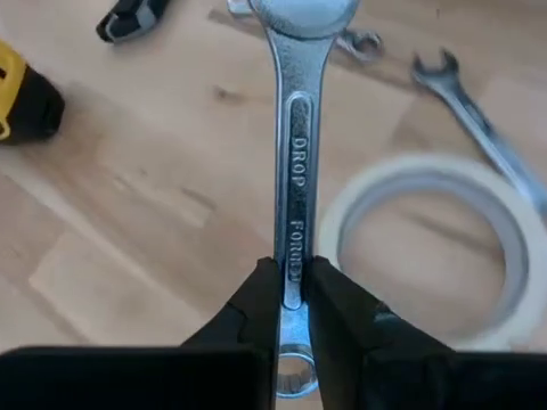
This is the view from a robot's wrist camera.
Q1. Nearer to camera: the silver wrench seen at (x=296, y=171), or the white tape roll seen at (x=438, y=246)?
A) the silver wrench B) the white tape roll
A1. A) the silver wrench

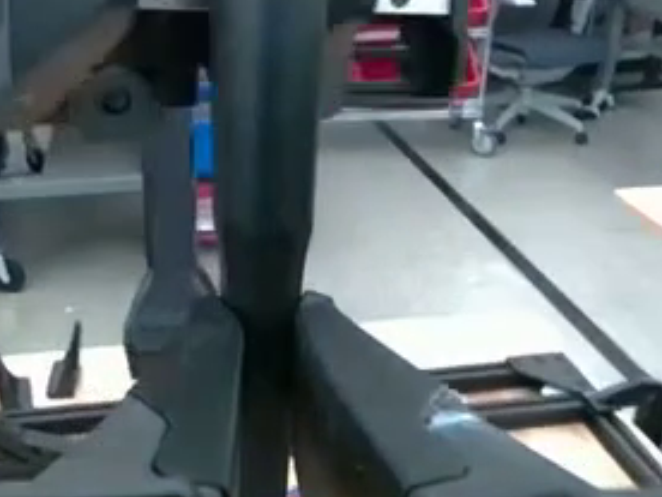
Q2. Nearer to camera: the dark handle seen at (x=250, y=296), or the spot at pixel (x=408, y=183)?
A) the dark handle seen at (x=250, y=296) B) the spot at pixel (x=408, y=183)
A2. A) the dark handle seen at (x=250, y=296)

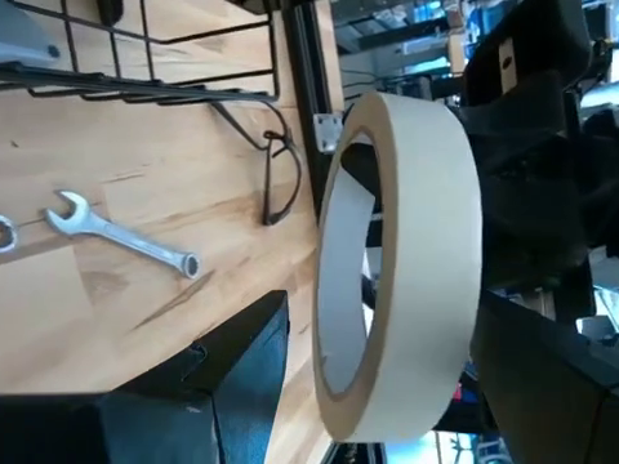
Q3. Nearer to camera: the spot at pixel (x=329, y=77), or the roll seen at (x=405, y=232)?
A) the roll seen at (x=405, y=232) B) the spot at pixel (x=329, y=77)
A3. A) the roll seen at (x=405, y=232)

